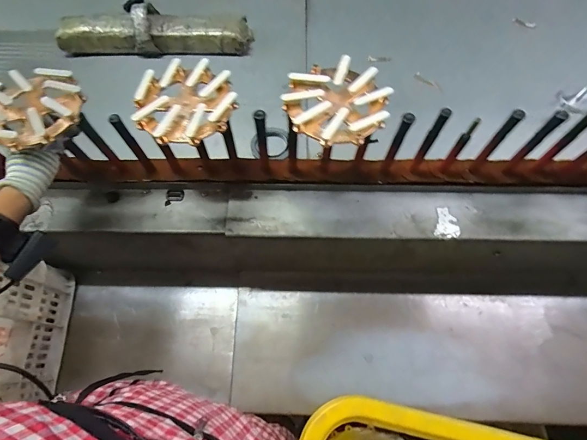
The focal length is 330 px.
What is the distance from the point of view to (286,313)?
2.231ft

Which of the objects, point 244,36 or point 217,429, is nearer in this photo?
point 217,429

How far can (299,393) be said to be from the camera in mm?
618

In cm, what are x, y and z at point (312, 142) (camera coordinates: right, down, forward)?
(3.8, -15.5, 67.1)

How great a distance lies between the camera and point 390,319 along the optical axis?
2.202 feet

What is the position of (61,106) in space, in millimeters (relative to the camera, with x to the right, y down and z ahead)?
(-322, -158, 453)

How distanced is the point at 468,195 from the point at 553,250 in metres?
0.174

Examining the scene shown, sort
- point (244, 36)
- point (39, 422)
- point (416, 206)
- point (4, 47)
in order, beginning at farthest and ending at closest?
point (4, 47) > point (244, 36) > point (416, 206) > point (39, 422)

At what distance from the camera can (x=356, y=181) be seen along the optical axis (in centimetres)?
58.7

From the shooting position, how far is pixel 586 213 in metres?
0.570

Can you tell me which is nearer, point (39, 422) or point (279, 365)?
point (39, 422)

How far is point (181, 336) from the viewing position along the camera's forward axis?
0.658 meters

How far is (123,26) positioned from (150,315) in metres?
0.642

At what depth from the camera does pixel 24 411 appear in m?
0.238

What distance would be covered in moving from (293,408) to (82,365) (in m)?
0.420

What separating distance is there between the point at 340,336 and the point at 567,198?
0.464 metres

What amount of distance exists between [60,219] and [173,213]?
0.207 meters

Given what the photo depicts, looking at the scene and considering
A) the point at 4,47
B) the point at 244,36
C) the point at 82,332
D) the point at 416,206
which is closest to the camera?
the point at 416,206

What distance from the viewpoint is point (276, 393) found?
0.616 m

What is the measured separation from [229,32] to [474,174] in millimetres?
570

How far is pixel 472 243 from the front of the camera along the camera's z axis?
57.3 cm

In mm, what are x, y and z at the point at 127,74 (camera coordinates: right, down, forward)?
(-424, -372, 840)

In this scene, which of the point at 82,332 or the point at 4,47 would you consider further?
the point at 4,47
